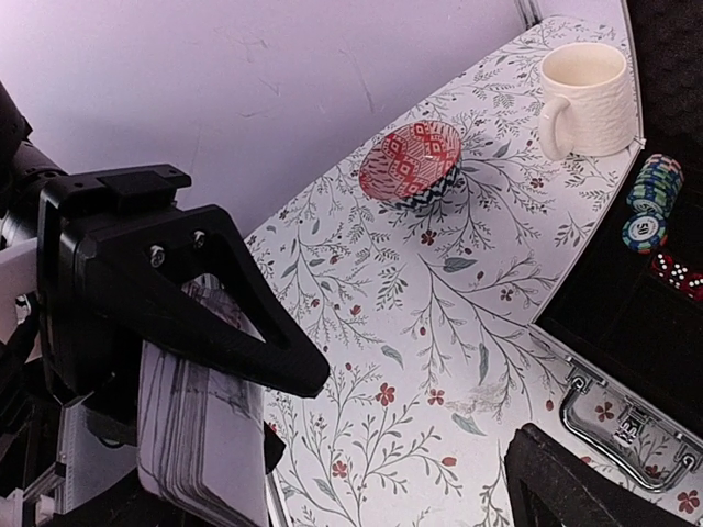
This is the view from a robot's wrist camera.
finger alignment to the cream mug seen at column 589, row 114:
21.6 centimeters to the right, 9.0 centimeters up.
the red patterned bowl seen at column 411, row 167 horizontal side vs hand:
Right.
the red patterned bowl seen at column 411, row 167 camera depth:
43.1 centimeters.
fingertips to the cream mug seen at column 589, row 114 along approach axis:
24.6 centimeters.
